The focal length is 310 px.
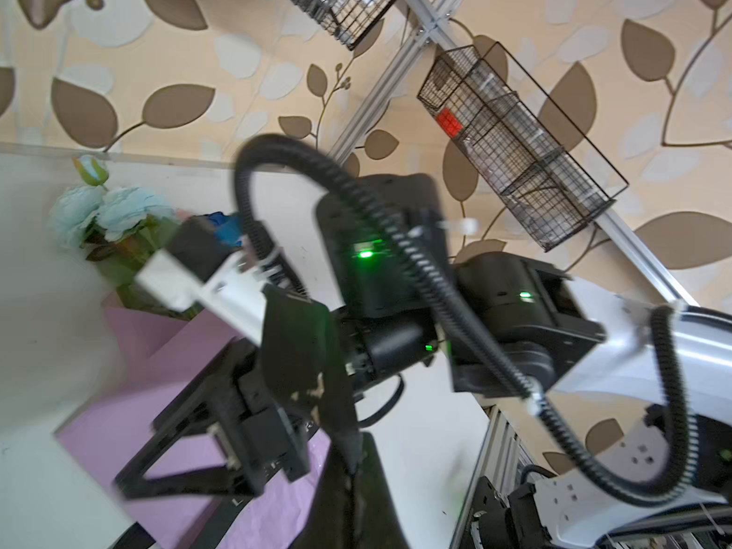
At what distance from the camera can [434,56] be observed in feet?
2.290

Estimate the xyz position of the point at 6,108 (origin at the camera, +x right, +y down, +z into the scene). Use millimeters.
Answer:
(-423, -183, 350)

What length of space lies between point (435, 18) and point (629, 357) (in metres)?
0.710

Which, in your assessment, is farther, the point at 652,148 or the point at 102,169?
the point at 652,148

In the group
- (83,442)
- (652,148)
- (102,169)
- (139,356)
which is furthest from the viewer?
(652,148)

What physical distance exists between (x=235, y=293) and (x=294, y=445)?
85 millimetres

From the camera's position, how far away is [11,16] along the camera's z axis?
299 mm

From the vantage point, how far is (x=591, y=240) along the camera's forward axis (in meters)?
0.626

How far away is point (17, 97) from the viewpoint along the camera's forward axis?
35.0 centimetres

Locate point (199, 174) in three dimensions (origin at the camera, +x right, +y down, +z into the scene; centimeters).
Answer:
(-29.6, -16.6, 54.2)

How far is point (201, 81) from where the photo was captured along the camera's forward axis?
1.559 ft

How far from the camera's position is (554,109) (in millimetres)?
605

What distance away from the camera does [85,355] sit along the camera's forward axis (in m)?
0.299

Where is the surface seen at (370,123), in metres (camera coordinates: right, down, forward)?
(0.009, -0.365, 0.805)

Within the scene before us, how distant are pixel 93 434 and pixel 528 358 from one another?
35.9 centimetres

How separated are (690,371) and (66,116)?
66.8 cm

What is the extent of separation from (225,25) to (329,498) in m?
0.560

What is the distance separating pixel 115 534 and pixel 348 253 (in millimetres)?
303

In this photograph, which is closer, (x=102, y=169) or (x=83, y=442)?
(x=83, y=442)

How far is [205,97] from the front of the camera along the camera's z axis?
0.497m

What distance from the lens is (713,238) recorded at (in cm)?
54.1

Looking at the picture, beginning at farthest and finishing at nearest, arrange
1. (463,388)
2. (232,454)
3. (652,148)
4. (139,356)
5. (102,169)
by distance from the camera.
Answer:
(652,148) → (102,169) → (139,356) → (463,388) → (232,454)

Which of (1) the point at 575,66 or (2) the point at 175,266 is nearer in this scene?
(2) the point at 175,266
